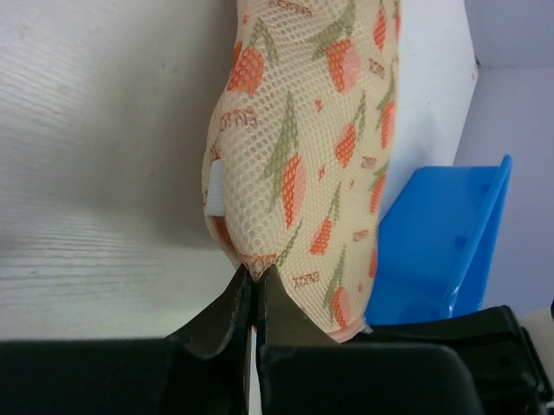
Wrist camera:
Q1. How far off is the point at (18, 105) from whoever took this picture?
A1. 5.2 inches.

Q2. What's the distance from my viewpoint to the blue tub near (441, 233)?
A2. 16.2 inches.

Q3. Nearer to camera: the point at (339, 111), or the point at (34, 95)?
A3. The point at (34, 95).

Q4. How long would a straight line from the blue tub near (441, 233) to the point at (18, 105) be?
A4. 16.4 inches.

Q5. Is the point at (134, 262) or is the point at (419, 170) the farther one from the camera?
A5. The point at (419, 170).

Q6. How far does the camera sit from the point at (78, 36)?
A6. 5.6 inches.

Q7. I need to know: is the point at (257, 43) over 10 inches from the camera? (yes/no)
A7. No.

